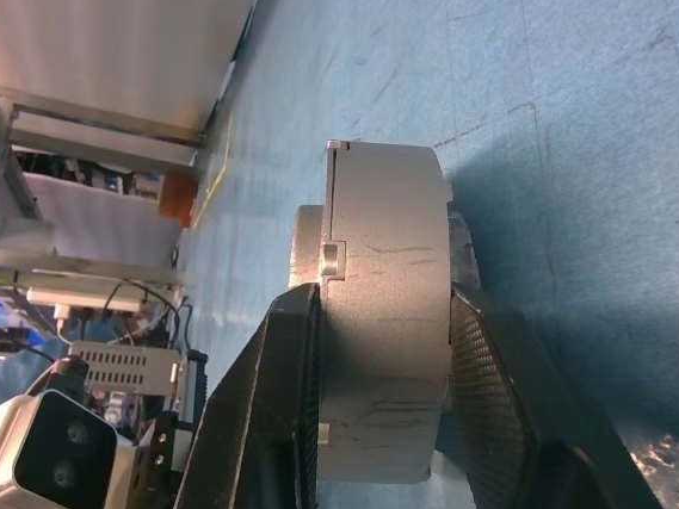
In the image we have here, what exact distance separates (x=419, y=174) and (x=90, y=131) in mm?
995

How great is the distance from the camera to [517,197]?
0.430ft

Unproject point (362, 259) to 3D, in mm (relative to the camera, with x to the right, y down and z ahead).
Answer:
(4, 1, 93)

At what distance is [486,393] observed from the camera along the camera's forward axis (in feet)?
0.242

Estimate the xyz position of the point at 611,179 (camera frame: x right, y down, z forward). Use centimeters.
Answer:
(6.1, -1.7, 10.5)

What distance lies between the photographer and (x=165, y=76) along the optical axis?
803 millimetres

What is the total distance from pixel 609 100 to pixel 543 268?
4.2cm

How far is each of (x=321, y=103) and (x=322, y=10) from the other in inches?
3.24

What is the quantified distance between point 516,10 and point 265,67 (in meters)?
0.414

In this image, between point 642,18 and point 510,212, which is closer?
point 642,18

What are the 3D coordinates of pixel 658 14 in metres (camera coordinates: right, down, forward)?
(0.068, -0.052, 0.100)

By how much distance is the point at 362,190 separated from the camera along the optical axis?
0.103m

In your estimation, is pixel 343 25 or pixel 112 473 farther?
pixel 343 25

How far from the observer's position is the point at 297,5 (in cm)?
40.8

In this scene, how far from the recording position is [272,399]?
2.60 inches

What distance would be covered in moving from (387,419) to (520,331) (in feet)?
0.114

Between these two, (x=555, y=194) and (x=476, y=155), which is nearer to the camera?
(x=555, y=194)

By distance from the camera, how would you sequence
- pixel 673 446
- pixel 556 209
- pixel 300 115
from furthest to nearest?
pixel 300 115, pixel 556 209, pixel 673 446

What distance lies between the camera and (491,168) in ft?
0.470

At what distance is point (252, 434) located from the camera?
0.062 metres

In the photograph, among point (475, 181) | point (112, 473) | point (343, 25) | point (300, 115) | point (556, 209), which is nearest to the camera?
point (556, 209)

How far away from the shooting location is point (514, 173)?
13.4 centimetres

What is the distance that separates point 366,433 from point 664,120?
8.9 centimetres
